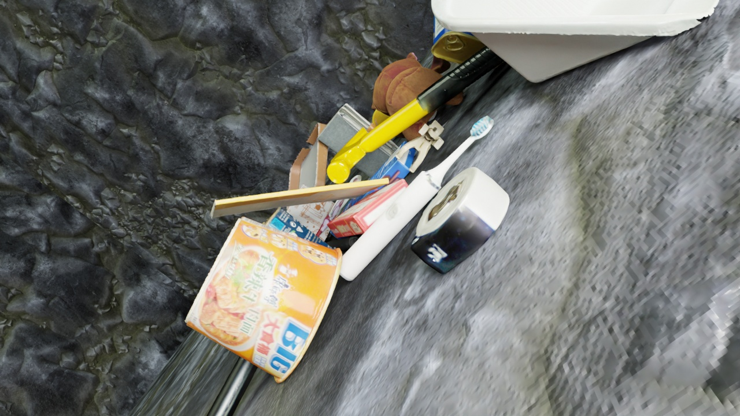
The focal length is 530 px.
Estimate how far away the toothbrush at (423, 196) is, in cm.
53.6
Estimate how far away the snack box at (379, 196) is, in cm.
78.6
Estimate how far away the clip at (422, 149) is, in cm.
70.5
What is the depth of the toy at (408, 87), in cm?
84.6
